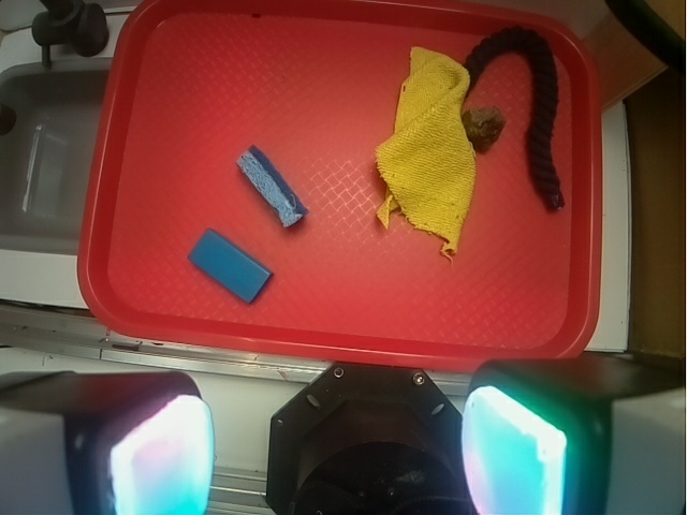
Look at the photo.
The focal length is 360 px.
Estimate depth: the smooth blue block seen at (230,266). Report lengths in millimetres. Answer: Close to 264 millimetres.
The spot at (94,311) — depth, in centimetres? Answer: Close to 26.7 centimetres.
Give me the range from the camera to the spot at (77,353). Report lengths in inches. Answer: It's 11.1 inches away.
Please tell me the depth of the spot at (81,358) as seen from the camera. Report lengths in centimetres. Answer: It's roughly 28.1 centimetres from the lens.
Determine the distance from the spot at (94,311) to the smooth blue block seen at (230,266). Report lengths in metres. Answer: Roughly 0.114 metres in a straight line.
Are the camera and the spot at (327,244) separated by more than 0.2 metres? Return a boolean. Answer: true
